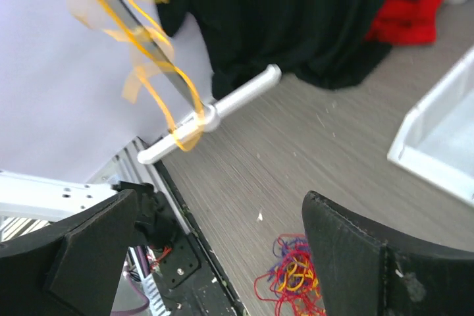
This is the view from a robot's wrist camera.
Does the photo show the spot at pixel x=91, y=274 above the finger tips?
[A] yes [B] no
B
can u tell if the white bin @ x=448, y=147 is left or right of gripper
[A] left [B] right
B
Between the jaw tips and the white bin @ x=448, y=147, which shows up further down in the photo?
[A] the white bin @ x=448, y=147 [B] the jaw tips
B
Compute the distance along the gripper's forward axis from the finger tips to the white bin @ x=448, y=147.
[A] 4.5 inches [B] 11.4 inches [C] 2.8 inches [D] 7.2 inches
D
